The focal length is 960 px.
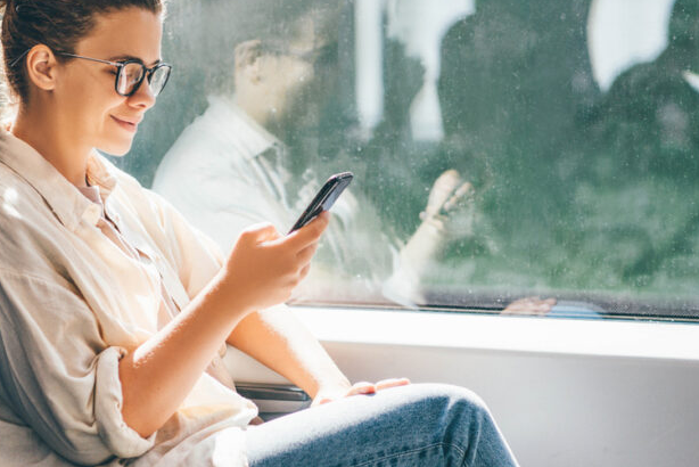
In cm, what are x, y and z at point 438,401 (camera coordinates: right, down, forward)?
(14, 26, 151)

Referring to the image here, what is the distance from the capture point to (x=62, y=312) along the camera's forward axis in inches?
49.7

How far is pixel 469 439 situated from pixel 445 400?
2.6 inches

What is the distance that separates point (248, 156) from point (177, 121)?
18 centimetres

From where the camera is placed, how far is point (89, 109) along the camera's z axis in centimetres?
142

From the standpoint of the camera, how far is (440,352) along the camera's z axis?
6.14 ft

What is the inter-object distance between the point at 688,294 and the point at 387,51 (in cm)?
74

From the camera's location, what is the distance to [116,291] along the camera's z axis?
1386mm

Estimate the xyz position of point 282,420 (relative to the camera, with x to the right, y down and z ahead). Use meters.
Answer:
(-0.10, 0.28, 1.44)

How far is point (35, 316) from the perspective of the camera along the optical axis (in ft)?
4.12

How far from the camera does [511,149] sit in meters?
1.89

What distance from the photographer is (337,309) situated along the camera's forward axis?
2.01 metres

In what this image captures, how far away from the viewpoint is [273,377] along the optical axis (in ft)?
5.93

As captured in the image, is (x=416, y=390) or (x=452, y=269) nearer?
(x=416, y=390)

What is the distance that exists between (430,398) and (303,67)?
0.76 meters

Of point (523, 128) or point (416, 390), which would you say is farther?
point (523, 128)

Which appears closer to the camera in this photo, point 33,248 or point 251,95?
point 33,248

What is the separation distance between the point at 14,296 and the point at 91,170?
35cm

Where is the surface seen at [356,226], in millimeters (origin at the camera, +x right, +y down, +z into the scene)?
(14, -15, 1977)

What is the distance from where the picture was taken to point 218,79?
6.51ft

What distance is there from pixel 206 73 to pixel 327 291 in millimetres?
519
